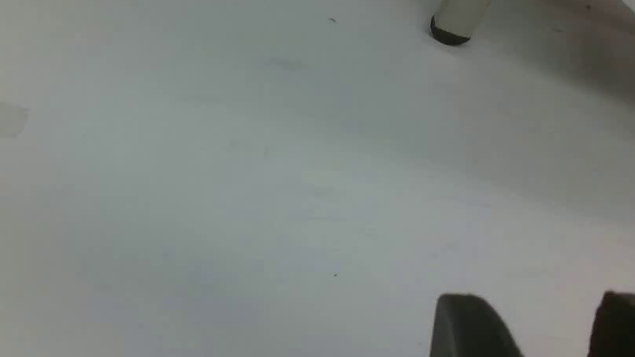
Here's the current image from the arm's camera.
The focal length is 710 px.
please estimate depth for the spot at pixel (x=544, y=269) 30.0 cm.
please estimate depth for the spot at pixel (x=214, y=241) 25.7 cm.
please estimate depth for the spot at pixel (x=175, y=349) 22.5 cm.
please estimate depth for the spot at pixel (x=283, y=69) 33.2 cm.
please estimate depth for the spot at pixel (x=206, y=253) 25.2 cm.
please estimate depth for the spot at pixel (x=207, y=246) 25.4 cm.
